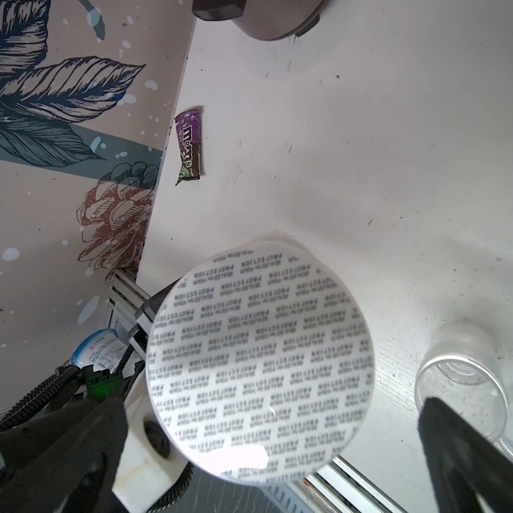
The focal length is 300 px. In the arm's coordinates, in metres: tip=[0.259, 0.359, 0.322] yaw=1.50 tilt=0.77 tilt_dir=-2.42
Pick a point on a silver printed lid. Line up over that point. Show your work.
Silver printed lid: at (261, 345)
Spot straight below the gripper: (298, 395)
Offset right in the image ≈ -0.011 m
Offset up in the image ≈ 0.017 m
Image right, in the arm's axes = (cos(yaw), sin(yaw)) = (cos(1.50), sin(1.50)) = (0.071, 0.997)
Image up, in the arm's axes = (-sin(yaw), cos(yaw)) = (-0.997, 0.071)
Move = offset right × image right + offset up × image up = -0.011 × (0.071, 0.997) + 0.017 × (-0.997, 0.071) = (-0.018, -0.010) m
Goal = tip + move = (0.259, 0.359) + (-0.018, -0.010) = (0.241, 0.349) m
Length of the move = √((-0.018)² + (-0.010)²) = 0.021 m
Lined up already (within 0.02 m)? 0.021 ≥ 0.02, so no
